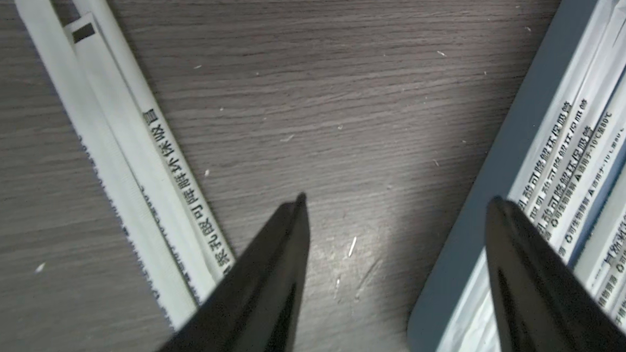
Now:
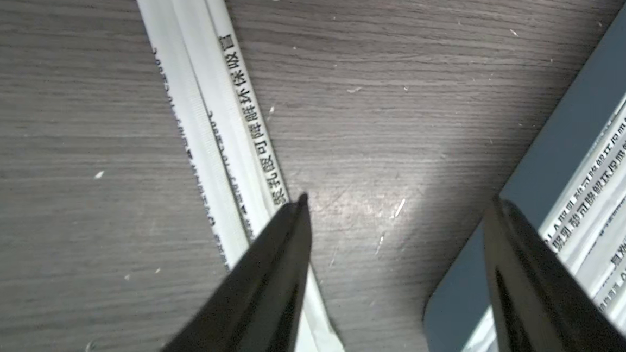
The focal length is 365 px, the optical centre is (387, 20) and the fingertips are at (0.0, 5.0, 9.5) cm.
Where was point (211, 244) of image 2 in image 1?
[160, 317]
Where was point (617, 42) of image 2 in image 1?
[554, 42]
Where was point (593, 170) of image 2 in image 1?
[557, 161]
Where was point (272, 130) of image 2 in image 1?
[209, 193]
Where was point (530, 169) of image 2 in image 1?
[487, 180]
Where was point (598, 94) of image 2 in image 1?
[536, 94]
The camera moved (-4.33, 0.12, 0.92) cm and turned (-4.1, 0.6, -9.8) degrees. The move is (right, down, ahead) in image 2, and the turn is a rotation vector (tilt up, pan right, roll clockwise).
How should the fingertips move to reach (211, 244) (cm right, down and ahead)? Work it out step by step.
In image 1: (160, 317)
Lens distortion: small
With the camera's turn undone = (160, 317) rotated by (4.1, -0.6, 9.8) degrees = (123, 237)
Parallax in x = 123 - 211 = -88 px
Pixels from centre = 123 - 387 = -264 px
Depth = (focal length · move right - pixels from centre · move ahead) / parallax = (365 · (-4.33) - (-264) · 0.92) / (-88) = (-1580.45 - (-242.88)) / (-88) = -1337.57 / (-88) = 15.2 cm
Right of the camera ≈ -7.4 cm
Down from the camera ≈ 8.7 cm
Offset = (right, down, depth) - fingertips = (-7.4, 8.7, 15.2) - (0.0, 5.0, 9.5) = (-7.4, 3.7, 5.7) cm
Between the fingers? no
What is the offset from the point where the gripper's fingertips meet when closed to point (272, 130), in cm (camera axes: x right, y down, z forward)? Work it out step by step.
In image 1: (209, 193)
Lens distortion: small
With the camera's turn undone = (209, 193) rotated by (4.1, -0.6, 9.8) degrees = (185, 131)
Parallax in x = 185 - 272 = -87 px
Pixels from centre = 185 - 387 = -202 px
Depth = (focal length · move right - pixels from centre · move ahead) / parallax = (365 · (-4.33) - (-202) · 0.92) / (-87) = (-1580.45 - (-185.84)) / (-87) = -1394.61 / (-87) = 16.0 cm
Right of the camera ≈ -5.1 cm
Down from the camera ≈ 4.5 cm
Offset = (right, down, depth) - fingertips = (-5.1, 4.5, 16.0) - (0.0, 5.0, 9.5) = (-5.1, -0.5, 6.5) cm
Between the fingers? no
